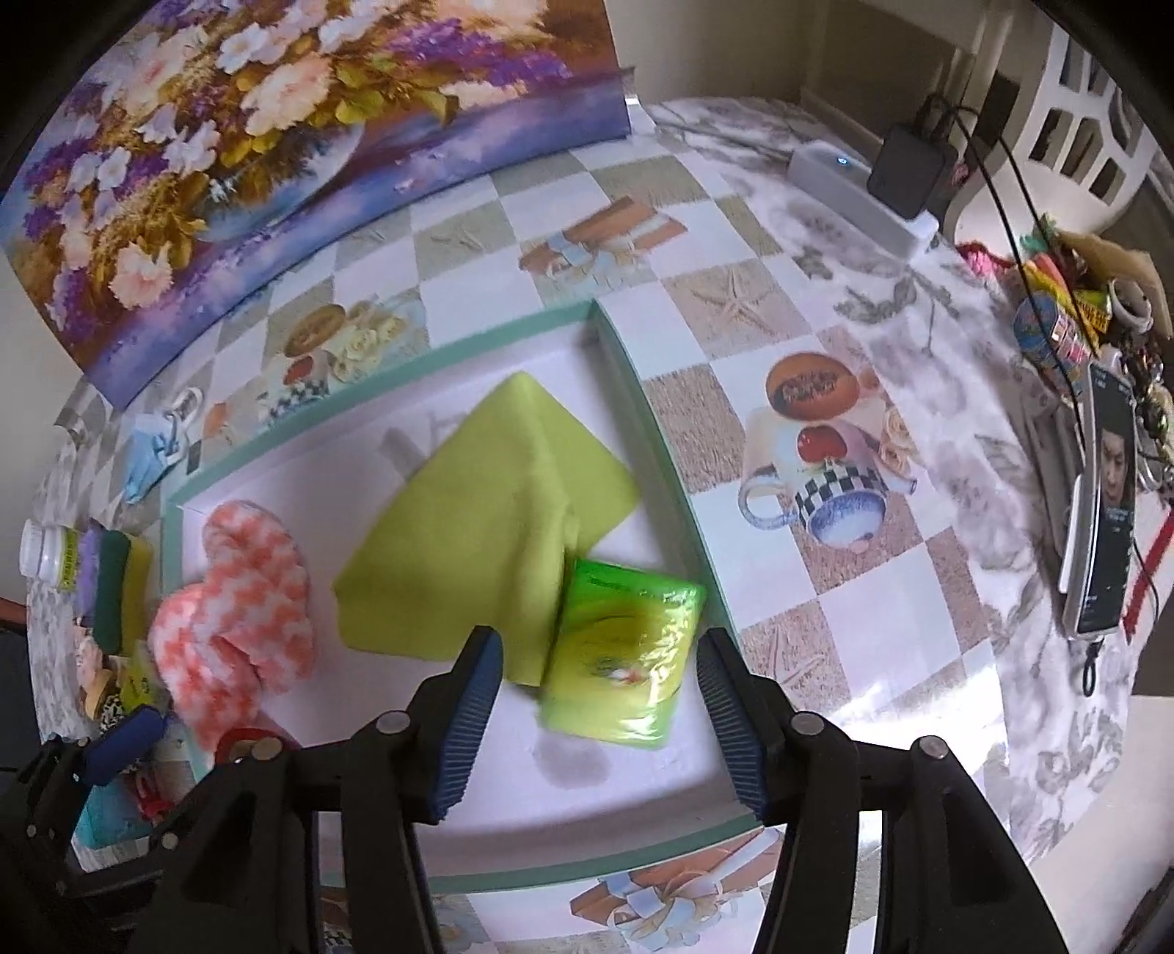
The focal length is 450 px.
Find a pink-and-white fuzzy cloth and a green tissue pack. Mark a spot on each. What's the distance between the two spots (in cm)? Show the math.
Pink-and-white fuzzy cloth: at (235, 595), depth ≈ 14.3 cm
Green tissue pack: at (624, 661), depth ≈ 15.0 cm
Gap in the image plane ≈ 16.1 cm
Depth gap = 15.0 − 14.3 = 0.7 cm
Distance = √(gap in the image plane² + depth gap²) = √(16.1² + 0.7²) = 16.1 cm
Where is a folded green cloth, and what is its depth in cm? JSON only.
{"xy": [485, 529], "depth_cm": 18.0}
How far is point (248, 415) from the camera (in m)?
0.23
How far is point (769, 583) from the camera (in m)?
0.18
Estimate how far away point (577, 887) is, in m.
0.15
